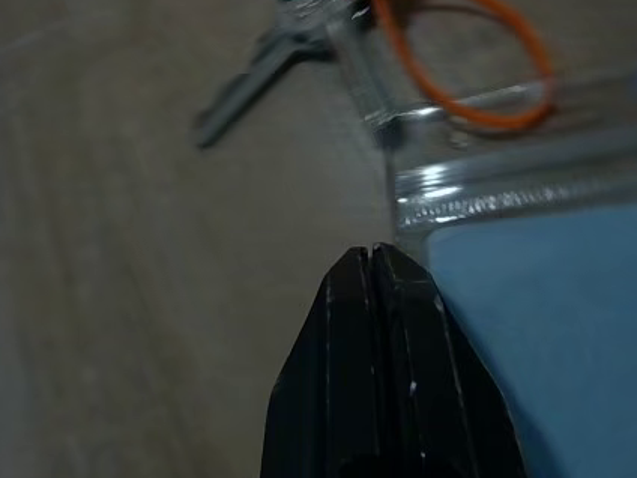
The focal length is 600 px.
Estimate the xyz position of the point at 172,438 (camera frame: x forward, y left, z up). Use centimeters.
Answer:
(12.9, 3.0, -4.1)

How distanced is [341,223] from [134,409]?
0.061 metres

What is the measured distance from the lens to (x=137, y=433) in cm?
13.2

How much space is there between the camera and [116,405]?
0.136 meters

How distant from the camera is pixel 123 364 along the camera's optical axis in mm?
139

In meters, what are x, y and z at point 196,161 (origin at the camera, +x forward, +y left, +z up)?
(0.147, 0.030, 0.019)

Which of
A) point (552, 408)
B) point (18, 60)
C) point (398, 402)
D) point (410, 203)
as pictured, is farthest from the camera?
point (18, 60)

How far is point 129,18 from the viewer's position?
6.67 inches

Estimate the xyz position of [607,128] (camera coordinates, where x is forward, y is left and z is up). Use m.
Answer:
(0.111, -0.054, 0.021)

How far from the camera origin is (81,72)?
17.1 cm

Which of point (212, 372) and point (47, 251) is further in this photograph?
point (47, 251)

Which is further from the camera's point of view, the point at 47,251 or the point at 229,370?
the point at 47,251

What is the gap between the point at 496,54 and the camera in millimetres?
124

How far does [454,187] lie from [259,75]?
55mm

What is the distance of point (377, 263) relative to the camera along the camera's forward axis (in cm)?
9.9

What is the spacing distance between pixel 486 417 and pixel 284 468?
0.93 inches

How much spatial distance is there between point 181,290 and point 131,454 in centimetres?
3.6

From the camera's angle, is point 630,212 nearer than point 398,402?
No

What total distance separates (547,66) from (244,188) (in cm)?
7.0

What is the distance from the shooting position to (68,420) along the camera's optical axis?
0.140m

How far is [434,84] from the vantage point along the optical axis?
127 millimetres

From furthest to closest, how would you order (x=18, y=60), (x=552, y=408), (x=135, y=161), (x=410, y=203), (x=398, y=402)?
1. (x=18, y=60)
2. (x=135, y=161)
3. (x=410, y=203)
4. (x=552, y=408)
5. (x=398, y=402)

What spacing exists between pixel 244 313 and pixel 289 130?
0.140 ft
